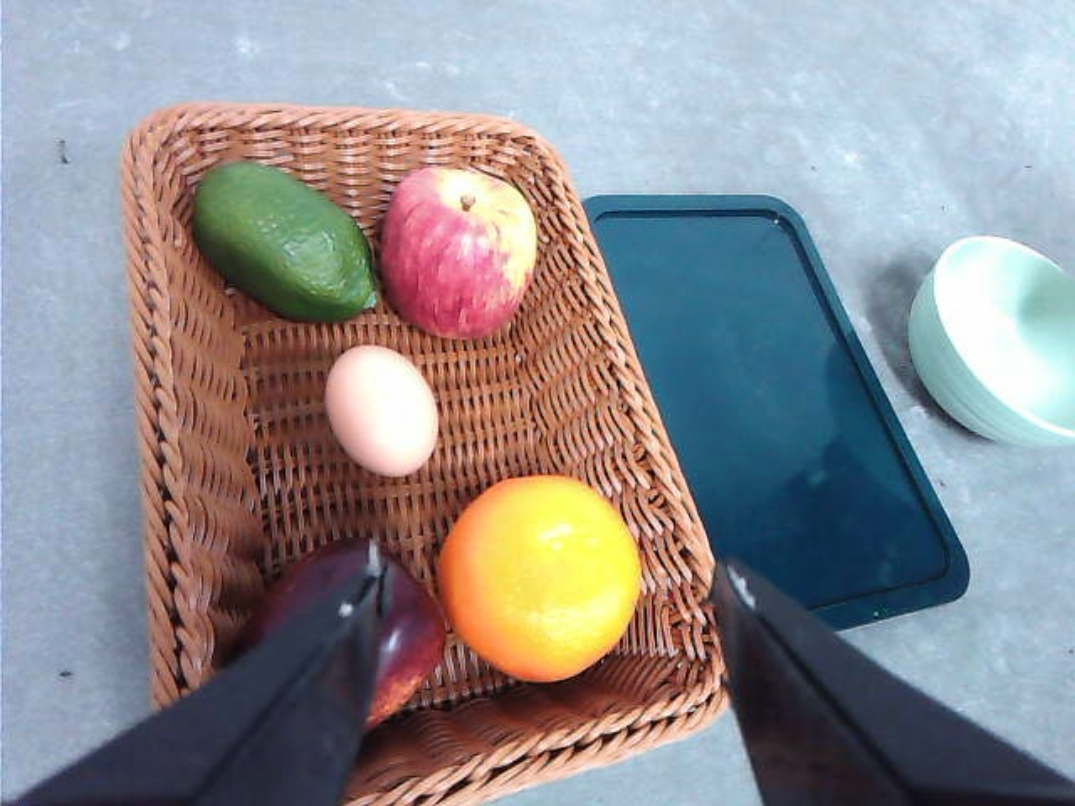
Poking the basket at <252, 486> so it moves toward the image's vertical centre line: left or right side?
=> left
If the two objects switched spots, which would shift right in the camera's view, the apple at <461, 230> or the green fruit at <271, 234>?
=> the green fruit
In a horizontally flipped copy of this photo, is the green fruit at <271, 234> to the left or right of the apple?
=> right
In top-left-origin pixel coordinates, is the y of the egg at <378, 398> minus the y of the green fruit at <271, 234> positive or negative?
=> positive
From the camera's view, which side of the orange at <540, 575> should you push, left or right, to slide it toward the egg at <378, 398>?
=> right
